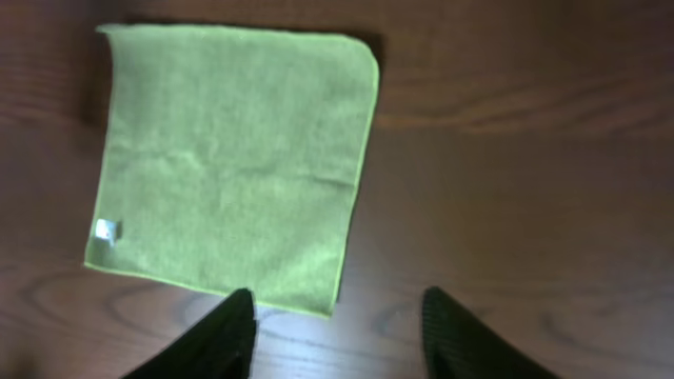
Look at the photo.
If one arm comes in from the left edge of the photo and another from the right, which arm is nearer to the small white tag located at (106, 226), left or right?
left

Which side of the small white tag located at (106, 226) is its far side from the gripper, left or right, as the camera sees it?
left

